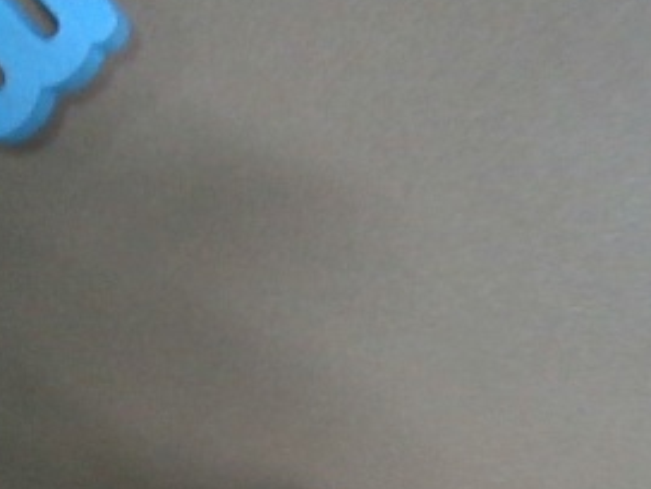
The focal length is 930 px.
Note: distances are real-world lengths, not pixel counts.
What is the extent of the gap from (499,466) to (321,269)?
51mm

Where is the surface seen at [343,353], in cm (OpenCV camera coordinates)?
(0.4, 2.1, 17.9)

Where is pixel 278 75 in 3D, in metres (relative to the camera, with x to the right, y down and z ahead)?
(-0.009, -0.031, 0.179)

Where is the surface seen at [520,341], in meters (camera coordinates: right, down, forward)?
(0.037, 0.019, 0.175)

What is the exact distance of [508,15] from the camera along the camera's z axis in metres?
0.174

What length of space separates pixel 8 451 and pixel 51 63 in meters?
0.077

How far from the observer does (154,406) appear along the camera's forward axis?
0.602 feet

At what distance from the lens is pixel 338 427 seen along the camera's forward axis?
7.08 inches

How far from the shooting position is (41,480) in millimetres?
187

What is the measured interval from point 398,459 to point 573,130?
71 millimetres

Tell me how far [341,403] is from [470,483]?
0.098ft

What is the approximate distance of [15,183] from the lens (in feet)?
0.608

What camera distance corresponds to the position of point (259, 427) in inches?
7.15

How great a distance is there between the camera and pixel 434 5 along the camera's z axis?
17.6 centimetres

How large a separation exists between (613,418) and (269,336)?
6.8 cm

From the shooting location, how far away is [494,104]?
0.175 meters

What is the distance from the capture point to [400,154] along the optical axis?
0.177 m
